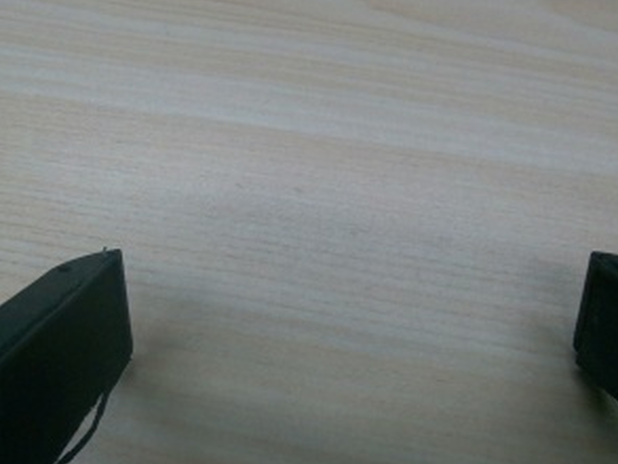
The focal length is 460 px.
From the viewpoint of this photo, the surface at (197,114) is 0.130m away.
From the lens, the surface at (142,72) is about 0.137m away.
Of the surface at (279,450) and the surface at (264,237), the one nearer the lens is the surface at (279,450).
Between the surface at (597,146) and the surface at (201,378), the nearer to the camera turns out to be the surface at (201,378).
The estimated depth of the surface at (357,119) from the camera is 0.128m.
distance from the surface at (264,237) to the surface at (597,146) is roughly 0.093m
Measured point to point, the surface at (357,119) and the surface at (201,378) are 0.079m apart.
